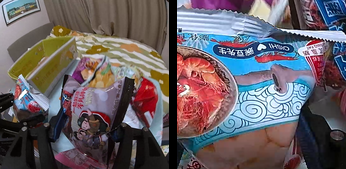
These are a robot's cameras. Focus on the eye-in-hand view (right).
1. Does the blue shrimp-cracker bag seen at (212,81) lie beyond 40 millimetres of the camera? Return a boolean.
true
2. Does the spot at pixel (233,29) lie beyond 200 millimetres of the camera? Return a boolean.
false
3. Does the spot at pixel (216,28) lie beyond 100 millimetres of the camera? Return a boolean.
false
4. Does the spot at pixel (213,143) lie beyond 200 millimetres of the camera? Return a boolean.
false
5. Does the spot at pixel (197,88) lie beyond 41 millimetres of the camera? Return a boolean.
true
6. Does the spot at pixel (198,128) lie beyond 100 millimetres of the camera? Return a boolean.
false
